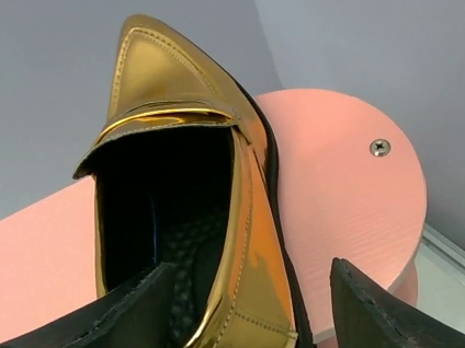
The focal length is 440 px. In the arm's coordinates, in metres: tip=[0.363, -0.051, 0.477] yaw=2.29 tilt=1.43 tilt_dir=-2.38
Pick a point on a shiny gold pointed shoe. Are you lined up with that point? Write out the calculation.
Shiny gold pointed shoe: at (182, 162)
Spot straight below the gripper: (279, 305)
Gap right in the picture ≈ -0.054 m
Gap up in the picture ≈ 0.090 m
Picture right, in the arm's axes = (cos(yaw), sin(yaw)) = (cos(2.29), sin(2.29)) = (-0.659, 0.752)
Picture up, in the arm's axes = (-sin(yaw), cos(yaw)) = (-0.752, -0.659)
Move = gap right · picture right + gap up · picture up = -0.054 · (-0.659, 0.752) + 0.090 · (-0.752, -0.659) = (-0.032, -0.100) m
Target = tip + move = (0.363, -0.051) + (-0.032, -0.100) = (0.331, -0.151) m
Length of the move = √((-0.032)² + (-0.100)²) = 0.105 m
Lined up (within 0.02 m)? 0.105 ≥ 0.02, so no
